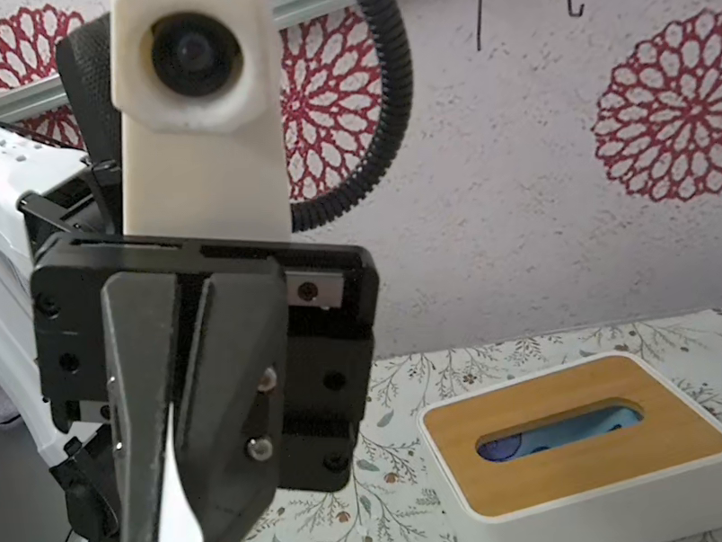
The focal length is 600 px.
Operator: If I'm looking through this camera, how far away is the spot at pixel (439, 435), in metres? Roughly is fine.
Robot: 0.51 metres
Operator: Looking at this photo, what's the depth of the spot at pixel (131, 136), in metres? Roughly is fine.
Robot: 0.15 metres
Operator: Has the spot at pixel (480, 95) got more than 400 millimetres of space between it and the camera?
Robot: yep
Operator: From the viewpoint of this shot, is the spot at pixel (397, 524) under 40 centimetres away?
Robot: nope
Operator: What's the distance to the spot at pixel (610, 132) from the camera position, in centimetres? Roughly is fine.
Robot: 70 centimetres
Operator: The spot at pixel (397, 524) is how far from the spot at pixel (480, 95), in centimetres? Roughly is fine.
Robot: 40 centimetres
